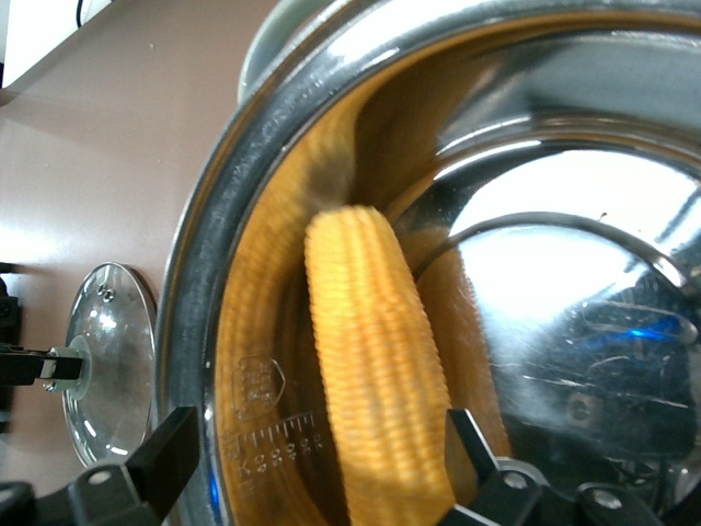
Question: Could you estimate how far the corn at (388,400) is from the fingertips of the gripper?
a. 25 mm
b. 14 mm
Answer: a.

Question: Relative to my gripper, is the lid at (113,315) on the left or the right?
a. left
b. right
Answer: a.

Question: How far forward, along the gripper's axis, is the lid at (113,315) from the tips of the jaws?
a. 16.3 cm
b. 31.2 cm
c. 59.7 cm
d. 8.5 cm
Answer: b.

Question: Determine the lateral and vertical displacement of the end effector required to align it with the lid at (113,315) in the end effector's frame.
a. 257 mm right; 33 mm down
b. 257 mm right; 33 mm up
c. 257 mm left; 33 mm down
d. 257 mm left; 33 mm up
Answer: c.

